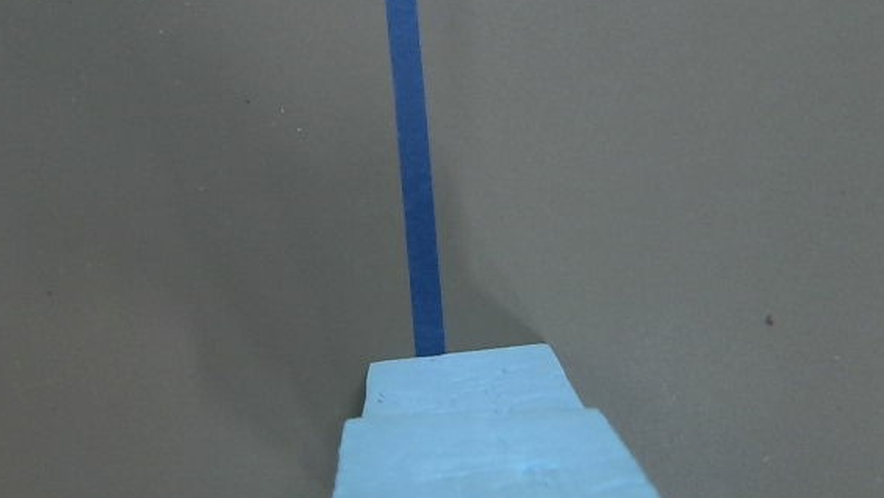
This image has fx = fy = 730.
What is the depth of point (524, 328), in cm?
24.0
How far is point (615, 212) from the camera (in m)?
0.239
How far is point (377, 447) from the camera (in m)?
0.161
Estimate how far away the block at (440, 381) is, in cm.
21.8
